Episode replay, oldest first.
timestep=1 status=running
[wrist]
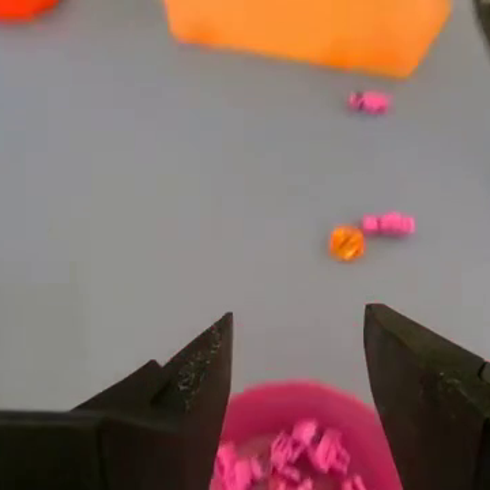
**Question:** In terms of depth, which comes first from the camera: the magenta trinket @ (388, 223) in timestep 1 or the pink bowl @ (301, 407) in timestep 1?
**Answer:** the pink bowl

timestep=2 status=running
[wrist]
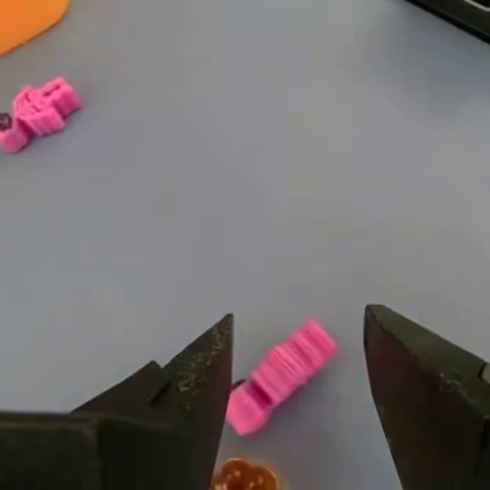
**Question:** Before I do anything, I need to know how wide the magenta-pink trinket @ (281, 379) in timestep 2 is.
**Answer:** around 1.2 centimetres

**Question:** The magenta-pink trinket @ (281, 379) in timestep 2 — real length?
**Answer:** around 3.5 centimetres

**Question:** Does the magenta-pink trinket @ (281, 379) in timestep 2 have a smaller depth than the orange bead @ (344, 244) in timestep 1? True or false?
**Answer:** true

